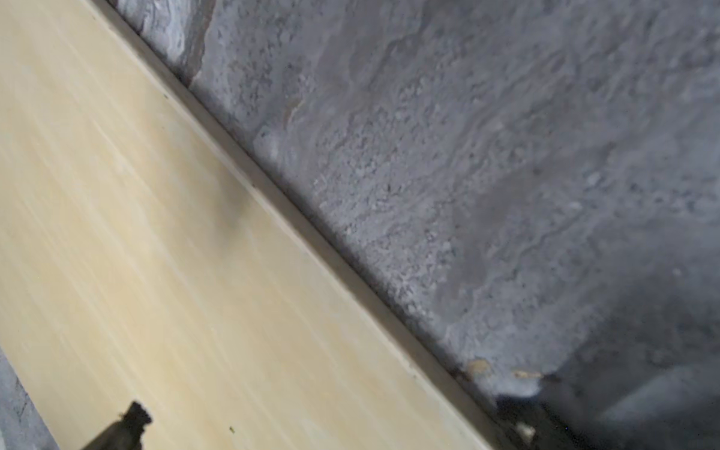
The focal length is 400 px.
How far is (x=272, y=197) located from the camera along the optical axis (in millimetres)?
114

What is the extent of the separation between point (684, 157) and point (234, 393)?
145 millimetres

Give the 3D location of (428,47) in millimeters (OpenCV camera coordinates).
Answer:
(14, -34, 82)

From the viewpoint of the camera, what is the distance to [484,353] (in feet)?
0.311

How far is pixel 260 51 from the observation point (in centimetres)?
10.3

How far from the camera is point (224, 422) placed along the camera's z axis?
0.519 feet

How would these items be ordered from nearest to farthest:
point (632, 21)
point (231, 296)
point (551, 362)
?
point (632, 21)
point (551, 362)
point (231, 296)

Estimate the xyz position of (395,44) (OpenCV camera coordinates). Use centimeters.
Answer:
(0.7, -3.6, 8.4)

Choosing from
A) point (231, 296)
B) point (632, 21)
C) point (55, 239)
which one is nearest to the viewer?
point (632, 21)

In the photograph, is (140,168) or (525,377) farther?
(140,168)

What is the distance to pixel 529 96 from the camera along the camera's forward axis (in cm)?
7.5

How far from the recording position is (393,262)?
3.93 inches

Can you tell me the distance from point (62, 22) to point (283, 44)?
0.102 metres

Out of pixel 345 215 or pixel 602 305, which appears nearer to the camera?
pixel 602 305

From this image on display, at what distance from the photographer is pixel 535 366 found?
0.294 feet

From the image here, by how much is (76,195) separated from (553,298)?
0.185m

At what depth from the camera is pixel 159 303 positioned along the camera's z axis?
15.8 cm

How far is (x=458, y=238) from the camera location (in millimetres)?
90

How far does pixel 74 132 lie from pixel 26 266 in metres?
0.117

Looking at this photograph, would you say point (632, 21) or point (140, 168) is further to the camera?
point (140, 168)

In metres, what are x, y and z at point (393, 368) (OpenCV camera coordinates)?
(0.009, 0.035, 0.108)

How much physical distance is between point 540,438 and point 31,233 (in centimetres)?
24.6

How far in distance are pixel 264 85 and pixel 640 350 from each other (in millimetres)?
99
